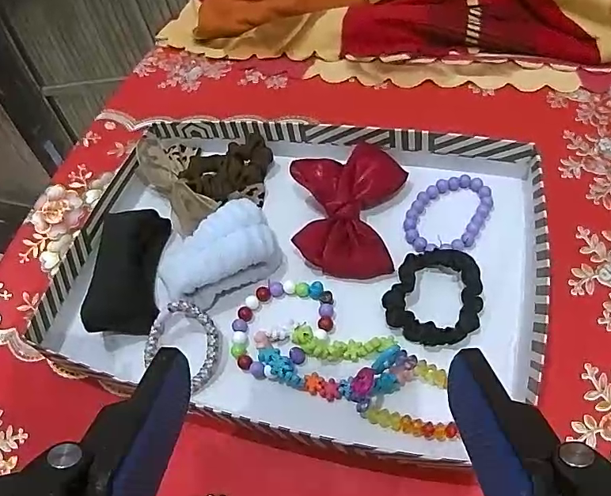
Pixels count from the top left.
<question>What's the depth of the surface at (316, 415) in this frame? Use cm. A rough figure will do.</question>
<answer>27 centimetres or so.</answer>
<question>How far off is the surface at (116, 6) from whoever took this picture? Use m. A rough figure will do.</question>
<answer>Looks like 0.85 metres.</answer>
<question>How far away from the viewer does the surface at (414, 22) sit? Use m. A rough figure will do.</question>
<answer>Somewhere near 0.46 metres.</answer>
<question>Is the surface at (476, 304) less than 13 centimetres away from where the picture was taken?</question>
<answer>no</answer>
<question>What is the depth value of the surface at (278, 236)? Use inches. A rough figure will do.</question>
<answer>Somewhere near 14 inches.</answer>
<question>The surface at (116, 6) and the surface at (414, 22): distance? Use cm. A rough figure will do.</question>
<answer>Estimated: 68 centimetres.</answer>
